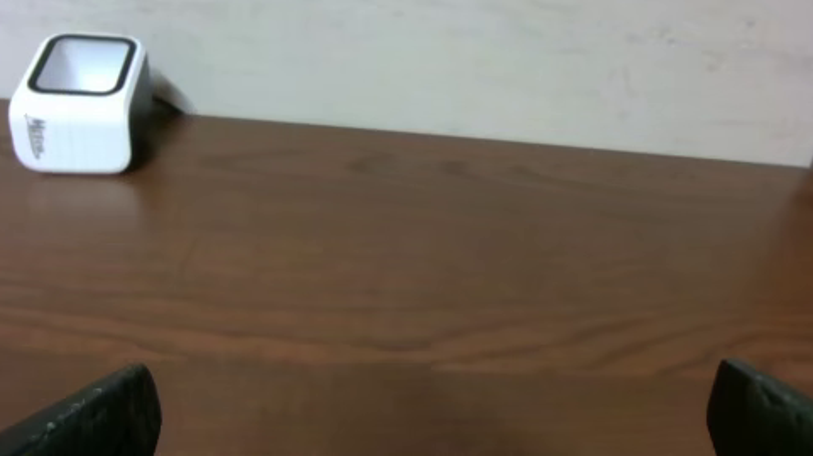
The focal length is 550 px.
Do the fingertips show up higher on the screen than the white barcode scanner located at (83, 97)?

No.

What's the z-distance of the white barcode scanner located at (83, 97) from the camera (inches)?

Somewhere near 16.8 in.

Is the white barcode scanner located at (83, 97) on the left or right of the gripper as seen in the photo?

left

